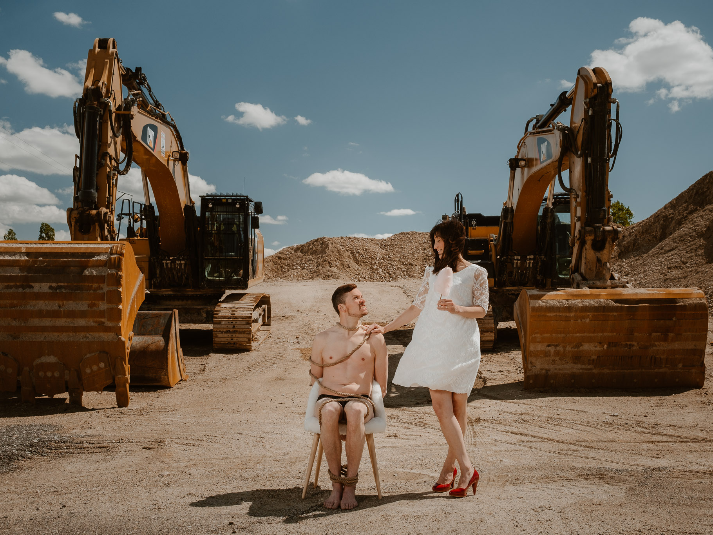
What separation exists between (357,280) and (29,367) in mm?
32807

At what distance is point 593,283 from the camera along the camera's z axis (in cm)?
712

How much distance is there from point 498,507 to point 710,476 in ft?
5.87

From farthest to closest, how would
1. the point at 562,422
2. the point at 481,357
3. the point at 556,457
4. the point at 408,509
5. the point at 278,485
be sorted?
the point at 481,357
the point at 562,422
the point at 556,457
the point at 278,485
the point at 408,509

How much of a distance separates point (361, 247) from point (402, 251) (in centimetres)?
400

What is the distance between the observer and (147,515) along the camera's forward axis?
3104mm

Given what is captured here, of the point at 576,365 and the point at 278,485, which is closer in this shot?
the point at 278,485

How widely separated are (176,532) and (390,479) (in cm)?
152

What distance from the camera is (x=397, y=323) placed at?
136 inches

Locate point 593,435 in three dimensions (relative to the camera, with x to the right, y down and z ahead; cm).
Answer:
(221, 157, 501)

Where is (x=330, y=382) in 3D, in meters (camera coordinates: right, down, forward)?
(-0.16, 0.72, 3.31)

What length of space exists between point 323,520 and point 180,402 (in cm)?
401

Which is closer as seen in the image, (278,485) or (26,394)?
(278,485)

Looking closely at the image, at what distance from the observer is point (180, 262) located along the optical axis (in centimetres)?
1092

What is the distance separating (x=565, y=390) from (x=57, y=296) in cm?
604

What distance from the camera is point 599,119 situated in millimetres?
7359

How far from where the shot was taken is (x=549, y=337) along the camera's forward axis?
21.5ft

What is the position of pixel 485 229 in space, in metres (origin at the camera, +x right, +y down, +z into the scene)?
(3.17, -0.94, 13.07)

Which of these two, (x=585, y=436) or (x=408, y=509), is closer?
(x=408, y=509)

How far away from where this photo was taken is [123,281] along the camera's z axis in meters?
5.81

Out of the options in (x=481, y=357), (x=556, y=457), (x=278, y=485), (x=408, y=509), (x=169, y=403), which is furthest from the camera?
(x=481, y=357)

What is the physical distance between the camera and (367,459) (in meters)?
4.31

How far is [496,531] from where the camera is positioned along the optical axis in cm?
284
